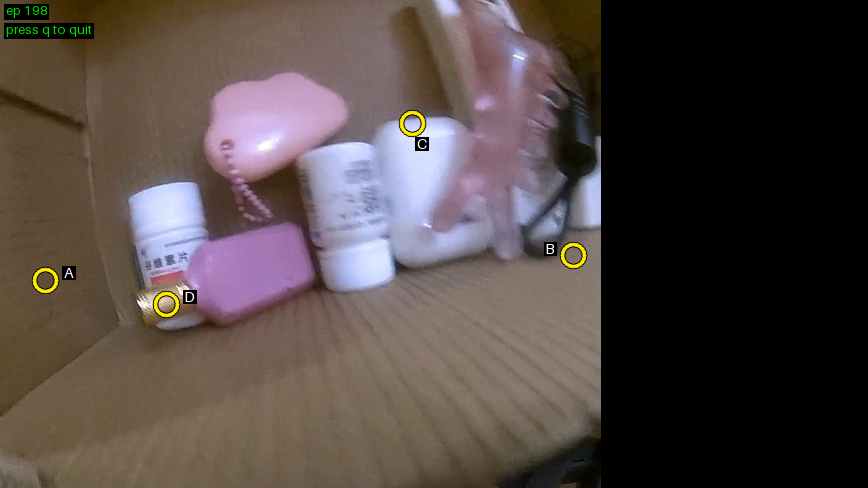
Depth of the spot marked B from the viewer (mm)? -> 76mm.
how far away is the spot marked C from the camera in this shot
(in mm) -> 99mm.
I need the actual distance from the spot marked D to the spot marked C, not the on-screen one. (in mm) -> 96mm.
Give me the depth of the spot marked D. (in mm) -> 79mm.
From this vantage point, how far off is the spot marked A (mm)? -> 80mm.
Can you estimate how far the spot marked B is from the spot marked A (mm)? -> 176mm.
